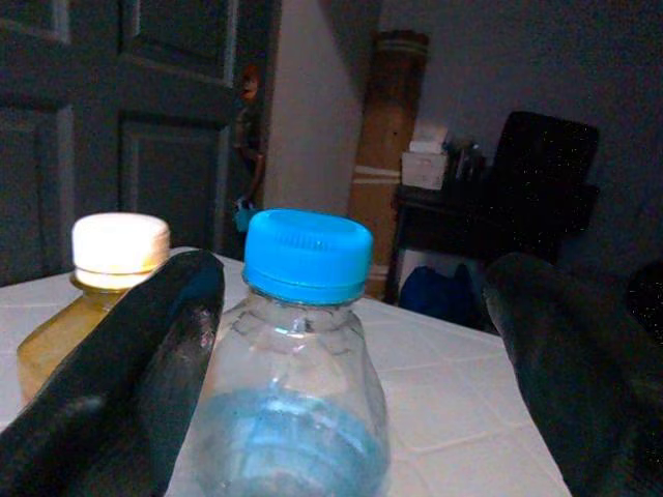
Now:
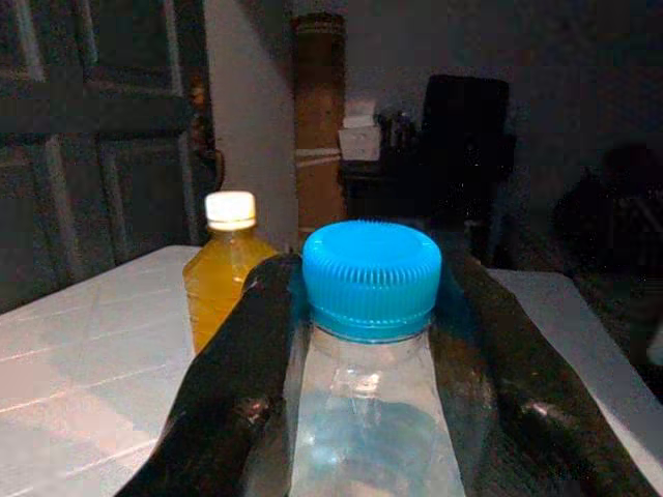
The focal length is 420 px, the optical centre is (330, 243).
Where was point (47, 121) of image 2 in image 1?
[64, 88]
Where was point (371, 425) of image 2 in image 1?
moved
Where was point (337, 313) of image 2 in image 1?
moved
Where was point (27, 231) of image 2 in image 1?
[15, 204]
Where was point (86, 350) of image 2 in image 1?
[16, 359]
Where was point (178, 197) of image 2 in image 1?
[206, 194]
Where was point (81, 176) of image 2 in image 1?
[94, 154]
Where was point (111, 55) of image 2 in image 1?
[156, 31]
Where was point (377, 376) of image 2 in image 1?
moved
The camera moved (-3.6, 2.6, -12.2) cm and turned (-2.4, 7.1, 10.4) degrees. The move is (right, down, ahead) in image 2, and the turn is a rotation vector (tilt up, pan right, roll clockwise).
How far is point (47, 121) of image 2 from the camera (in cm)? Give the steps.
In image 1: (64, 88)
Lens distortion: small
Without the rotation = (64, 88) rotated by (2.4, -7.1, -10.4) degrees = (-50, 113)
Parallax in x = -50 - 47 = -97 px
Pixels from centre = -50 - 330 = -380 px
Depth = (focal length * move right - pixels from centre * move ahead) / parallax = (420 * (-3.6) - (-380) * (-12.2)) / (-97) = (-1512 - 4636) / (-97) = -6148 / (-97) = 63.4 cm
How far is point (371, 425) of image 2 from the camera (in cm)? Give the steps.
In image 1: it moved, so can't triangulate
Estimated depth: about 9.0 cm
